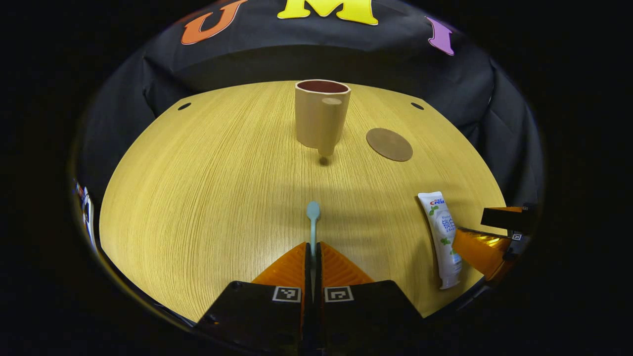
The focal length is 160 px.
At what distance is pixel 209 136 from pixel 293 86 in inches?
11.96

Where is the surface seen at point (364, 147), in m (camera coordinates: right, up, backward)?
(0.075, 0.057, -0.230)

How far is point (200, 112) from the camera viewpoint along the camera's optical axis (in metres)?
0.286

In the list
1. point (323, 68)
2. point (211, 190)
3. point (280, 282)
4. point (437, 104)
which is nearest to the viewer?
point (280, 282)

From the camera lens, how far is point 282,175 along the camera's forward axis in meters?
0.187

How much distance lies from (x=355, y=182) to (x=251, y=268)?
161 mm

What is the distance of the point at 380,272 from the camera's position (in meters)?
0.122

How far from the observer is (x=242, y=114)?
27.2 cm

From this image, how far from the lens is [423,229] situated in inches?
5.97

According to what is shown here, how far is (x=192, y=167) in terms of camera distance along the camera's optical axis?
0.183 metres

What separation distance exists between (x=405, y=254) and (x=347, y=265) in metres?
0.088

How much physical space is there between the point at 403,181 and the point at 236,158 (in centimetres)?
23.7

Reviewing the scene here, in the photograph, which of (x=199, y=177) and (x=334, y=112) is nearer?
(x=334, y=112)

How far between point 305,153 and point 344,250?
148 millimetres

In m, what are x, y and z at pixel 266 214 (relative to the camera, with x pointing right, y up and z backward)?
(-0.052, -0.042, -0.155)

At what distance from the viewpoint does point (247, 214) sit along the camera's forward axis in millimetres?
153

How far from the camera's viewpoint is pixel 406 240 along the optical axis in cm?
14.4

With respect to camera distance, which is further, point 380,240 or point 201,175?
point 201,175

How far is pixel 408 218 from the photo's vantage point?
16.0 centimetres

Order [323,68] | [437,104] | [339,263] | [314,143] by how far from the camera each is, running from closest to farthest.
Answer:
1. [339,263]
2. [314,143]
3. [323,68]
4. [437,104]

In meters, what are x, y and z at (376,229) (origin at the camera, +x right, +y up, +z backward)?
(0.064, -0.061, -0.152)

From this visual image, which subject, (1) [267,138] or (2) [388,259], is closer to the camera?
(2) [388,259]

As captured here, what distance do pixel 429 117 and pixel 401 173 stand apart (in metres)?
0.335
